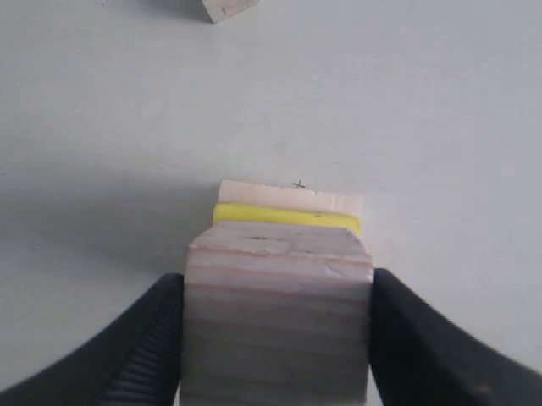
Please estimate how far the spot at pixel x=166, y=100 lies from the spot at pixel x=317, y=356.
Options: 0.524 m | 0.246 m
0.246 m
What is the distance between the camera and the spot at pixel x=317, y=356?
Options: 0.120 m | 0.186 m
0.120 m
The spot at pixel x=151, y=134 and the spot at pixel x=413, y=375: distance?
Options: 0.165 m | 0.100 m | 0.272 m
0.272 m
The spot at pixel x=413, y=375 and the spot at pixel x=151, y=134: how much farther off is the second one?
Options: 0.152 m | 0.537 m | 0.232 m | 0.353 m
0.232 m
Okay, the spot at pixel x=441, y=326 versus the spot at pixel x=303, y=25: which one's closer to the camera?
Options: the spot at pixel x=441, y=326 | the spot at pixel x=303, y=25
the spot at pixel x=441, y=326
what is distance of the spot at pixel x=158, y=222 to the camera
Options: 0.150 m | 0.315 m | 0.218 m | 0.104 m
0.315 m
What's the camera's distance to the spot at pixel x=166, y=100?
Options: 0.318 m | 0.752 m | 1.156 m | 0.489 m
0.318 m
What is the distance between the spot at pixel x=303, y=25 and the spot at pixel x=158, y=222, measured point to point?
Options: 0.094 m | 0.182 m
0.182 m
